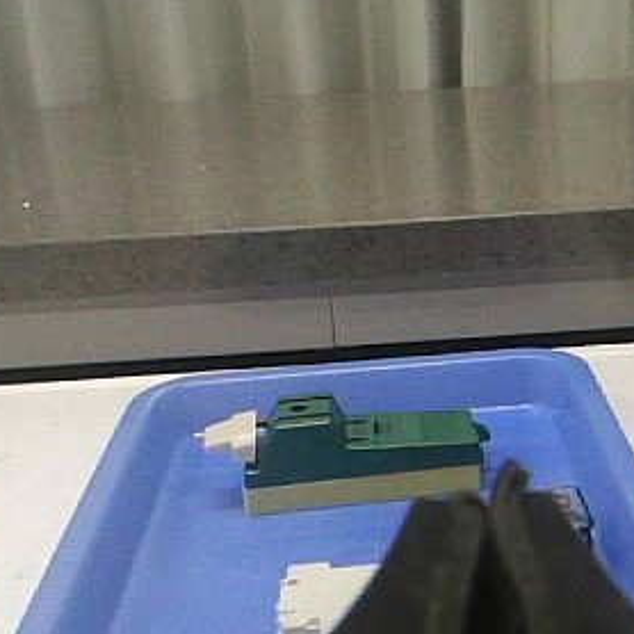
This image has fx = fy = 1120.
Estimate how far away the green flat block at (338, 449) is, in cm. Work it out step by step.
Physical size ≈ 11.9 cm
Edges: (254, 457), (488, 435)
Size in the image = √((488 - 254)² + (457 - 435)²) = 235 px
Depth = focal length × physical size / size in the image = 1120 × 11.9 / 235 = 56.7 cm
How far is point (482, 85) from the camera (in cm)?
121.3
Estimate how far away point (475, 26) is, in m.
1.188
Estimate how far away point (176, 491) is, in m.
0.580
